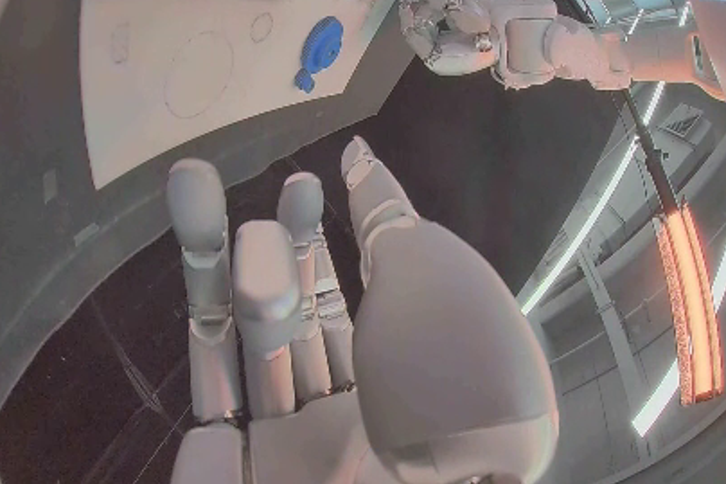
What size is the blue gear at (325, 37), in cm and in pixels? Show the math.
Actual size: about 5.9 cm
Edges: (309, 72), (335, 19)
Apparent size = sqrt((335 - 309)^2 + (72 - 19)^2) = 59 px
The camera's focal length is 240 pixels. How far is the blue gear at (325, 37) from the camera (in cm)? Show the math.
Distance from the camera = focal length * actual size / apparent size = 240 * 5.9 / 59 = 24.0 cm
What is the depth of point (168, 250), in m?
0.55
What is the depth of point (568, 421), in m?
1.42
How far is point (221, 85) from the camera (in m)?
0.17
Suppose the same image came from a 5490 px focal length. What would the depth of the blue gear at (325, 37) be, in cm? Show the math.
Distance from the camera = focal length * actual size / apparent size = 5490 * 5.9 / 59 = 549.0 cm
